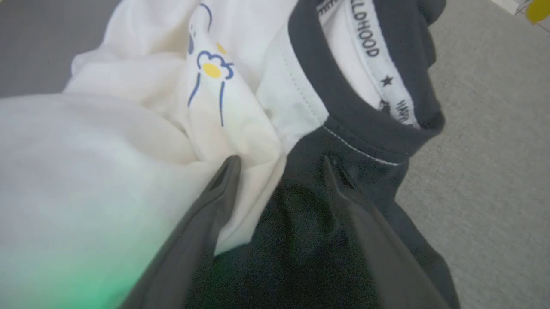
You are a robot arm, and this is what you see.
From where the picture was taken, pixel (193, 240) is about 6.6 cm away.
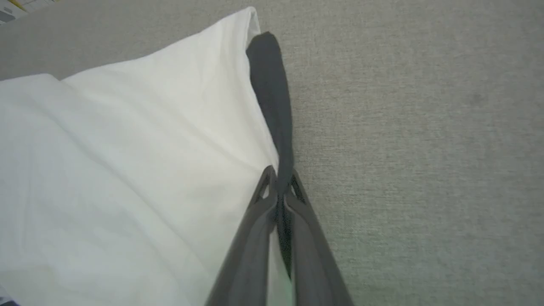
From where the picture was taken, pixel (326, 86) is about 14.3 cm away.
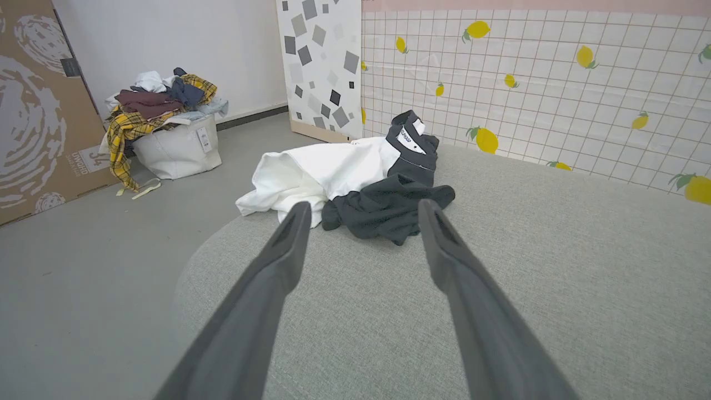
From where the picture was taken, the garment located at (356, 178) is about 33.0 cm away.
